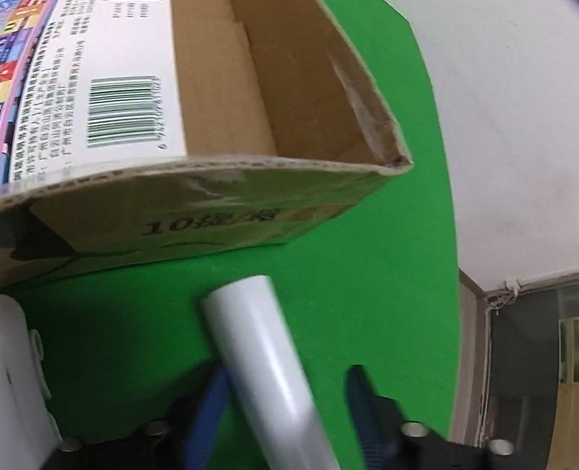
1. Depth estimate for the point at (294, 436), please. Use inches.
Looks like 3.7 in.
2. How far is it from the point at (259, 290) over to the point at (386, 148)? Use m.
Estimated: 0.075 m.
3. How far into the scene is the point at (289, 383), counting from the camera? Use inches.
4.0 in or so.
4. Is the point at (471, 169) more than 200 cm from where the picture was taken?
No.
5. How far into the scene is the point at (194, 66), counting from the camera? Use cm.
16.0 cm.
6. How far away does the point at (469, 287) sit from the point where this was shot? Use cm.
152.6 cm, roughly.
